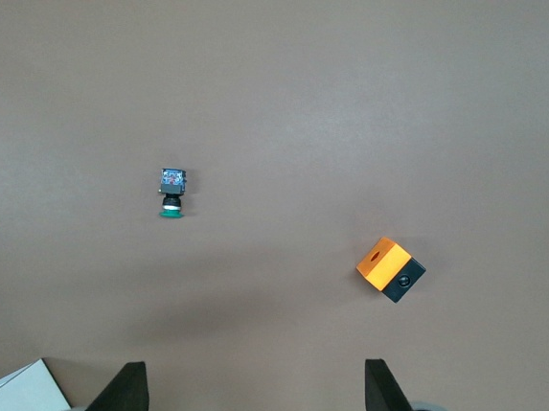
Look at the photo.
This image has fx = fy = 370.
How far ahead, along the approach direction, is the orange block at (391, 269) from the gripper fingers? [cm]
40.0
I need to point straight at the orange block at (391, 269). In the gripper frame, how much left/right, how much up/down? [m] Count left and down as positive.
(-0.184, 0.046)
